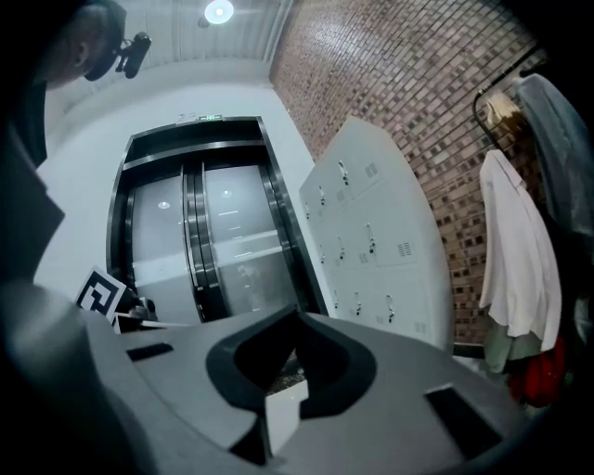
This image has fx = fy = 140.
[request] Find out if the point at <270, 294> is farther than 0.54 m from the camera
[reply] yep
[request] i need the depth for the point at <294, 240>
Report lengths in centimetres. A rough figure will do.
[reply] Approximately 139 cm.
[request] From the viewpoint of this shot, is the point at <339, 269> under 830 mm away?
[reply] nope
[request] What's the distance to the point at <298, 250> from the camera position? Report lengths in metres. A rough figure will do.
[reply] It's about 1.36 m away.
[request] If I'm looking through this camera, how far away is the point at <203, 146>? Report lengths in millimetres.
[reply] Looks like 1297 mm.
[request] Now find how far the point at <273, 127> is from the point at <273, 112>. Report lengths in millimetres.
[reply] Around 519 mm, point to point.
